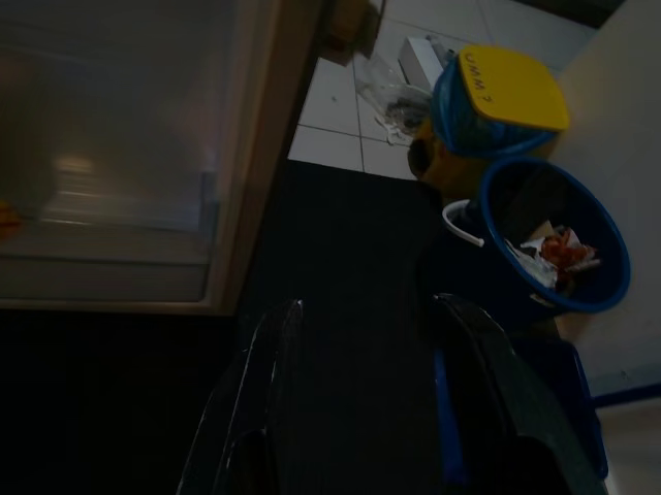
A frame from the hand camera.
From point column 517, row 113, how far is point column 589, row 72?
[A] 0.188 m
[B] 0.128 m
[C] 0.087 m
A
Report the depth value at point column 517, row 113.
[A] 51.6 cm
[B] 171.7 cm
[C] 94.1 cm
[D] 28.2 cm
C
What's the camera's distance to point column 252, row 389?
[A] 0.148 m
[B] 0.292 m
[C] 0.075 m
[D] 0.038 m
C
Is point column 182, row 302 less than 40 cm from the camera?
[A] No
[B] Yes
A
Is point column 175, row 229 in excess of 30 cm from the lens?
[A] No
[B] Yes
B
